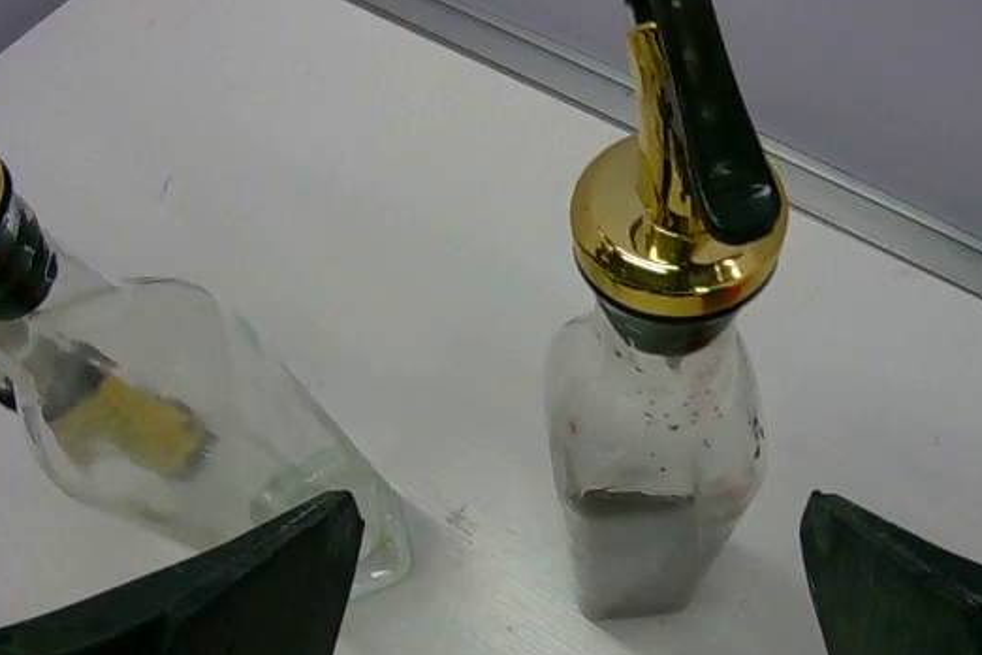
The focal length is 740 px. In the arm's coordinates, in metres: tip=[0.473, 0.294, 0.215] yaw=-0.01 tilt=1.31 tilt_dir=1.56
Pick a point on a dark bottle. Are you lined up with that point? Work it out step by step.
Dark bottle: pixel (653, 426)
Going straight down, the gripper lands at: (590, 649)
Error right in the picture ≈ 0.017 m
Error up in the picture ≈ 0.017 m
Picture right, in the arm's axes = (cos(yaw), sin(yaw)) = (cos(-0.01), sin(-0.01)) = (1.000, -0.010)
Picture up, in the arm's axes = (-sin(yaw), cos(yaw)) = (0.010, 1.000)
Move = error right × picture right + error up × picture up = 0.017 × (1.000, -0.010) + 0.017 × (0.010, 1.000) = (0.017, 0.017) m
Target = tip + move = (0.473, 0.294) + (0.017, 0.017) = (0.490, 0.311) m
Length of the move = √(0.017² + 0.017²) = 0.024 m
Lined up (within 0.02 m)? 0.024 ≥ 0.02, so no
